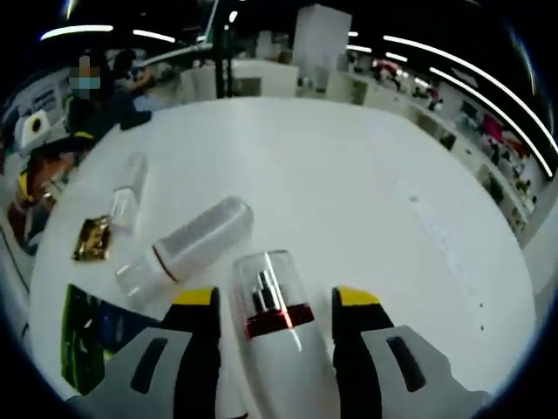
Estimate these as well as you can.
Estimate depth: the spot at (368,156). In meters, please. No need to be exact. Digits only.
0.29

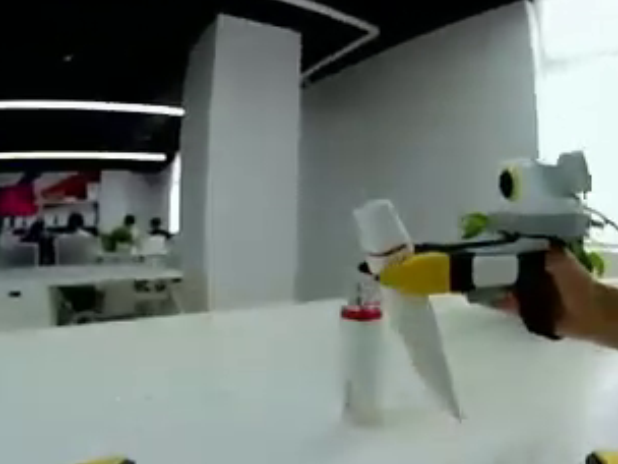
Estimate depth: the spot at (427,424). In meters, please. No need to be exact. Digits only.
0.43

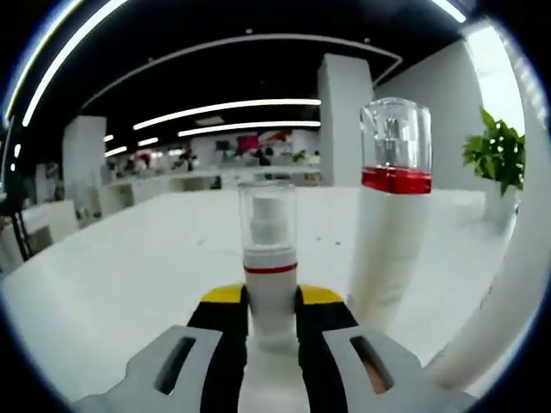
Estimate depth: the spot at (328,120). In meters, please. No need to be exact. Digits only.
2.38

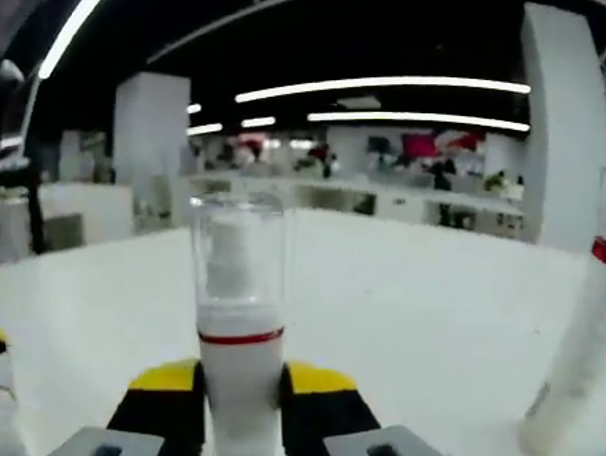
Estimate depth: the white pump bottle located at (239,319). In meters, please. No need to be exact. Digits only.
0.09

